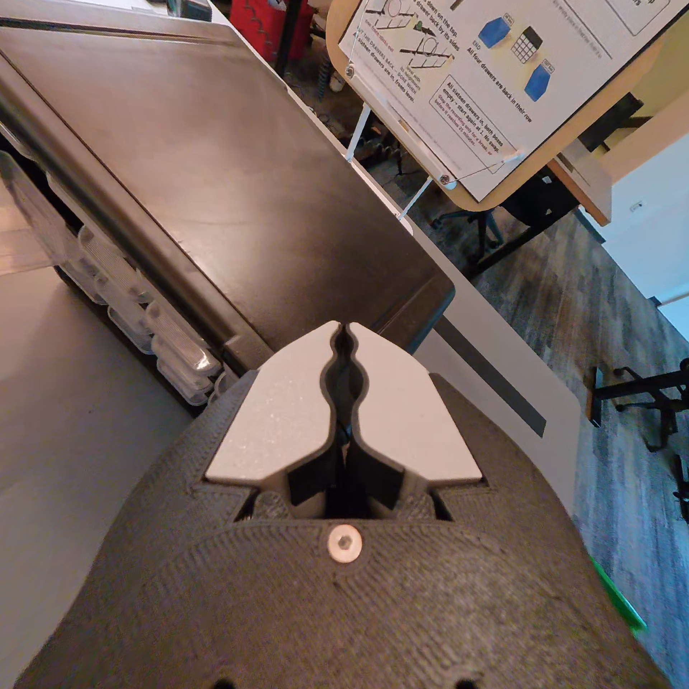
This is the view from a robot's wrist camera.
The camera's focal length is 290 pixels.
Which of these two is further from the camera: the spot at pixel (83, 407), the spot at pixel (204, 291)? the spot at pixel (83, 407)
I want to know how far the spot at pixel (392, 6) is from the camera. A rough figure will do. around 35 cm
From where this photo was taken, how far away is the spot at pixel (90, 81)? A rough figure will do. around 14 cm
